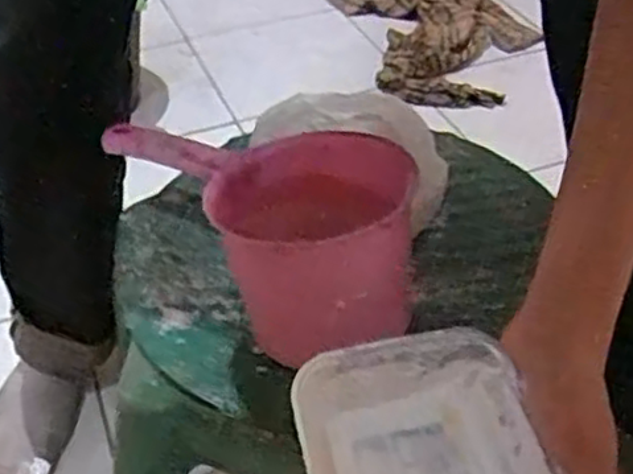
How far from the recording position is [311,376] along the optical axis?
435 millimetres

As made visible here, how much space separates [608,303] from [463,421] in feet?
0.340

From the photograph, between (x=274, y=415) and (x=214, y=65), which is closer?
(x=274, y=415)

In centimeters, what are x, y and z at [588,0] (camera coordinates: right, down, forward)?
(19.4, -16.8, 59.0)

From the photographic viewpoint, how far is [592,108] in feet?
1.487

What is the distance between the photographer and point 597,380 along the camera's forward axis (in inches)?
16.43

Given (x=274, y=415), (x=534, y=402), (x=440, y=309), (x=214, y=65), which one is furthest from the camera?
(x=214, y=65)

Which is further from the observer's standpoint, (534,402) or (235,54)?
(235,54)

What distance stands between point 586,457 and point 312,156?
0.920 feet

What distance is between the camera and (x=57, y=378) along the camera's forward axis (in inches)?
34.08

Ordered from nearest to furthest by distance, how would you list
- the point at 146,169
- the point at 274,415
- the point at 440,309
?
the point at 274,415 < the point at 440,309 < the point at 146,169

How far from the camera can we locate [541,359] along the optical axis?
0.429 meters

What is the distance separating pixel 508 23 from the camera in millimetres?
1487

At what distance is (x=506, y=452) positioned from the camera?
44.4cm

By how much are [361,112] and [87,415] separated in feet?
1.372

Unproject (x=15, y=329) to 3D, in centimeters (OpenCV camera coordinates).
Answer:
(-30.6, 9.4, 86.1)

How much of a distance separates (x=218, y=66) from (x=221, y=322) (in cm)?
102.3

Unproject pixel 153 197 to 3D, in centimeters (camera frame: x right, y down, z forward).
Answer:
(-14.2, -3.5, 73.7)

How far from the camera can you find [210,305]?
642 mm

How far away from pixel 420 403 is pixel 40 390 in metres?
0.508

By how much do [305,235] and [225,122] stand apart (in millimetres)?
900

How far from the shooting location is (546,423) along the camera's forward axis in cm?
41.5
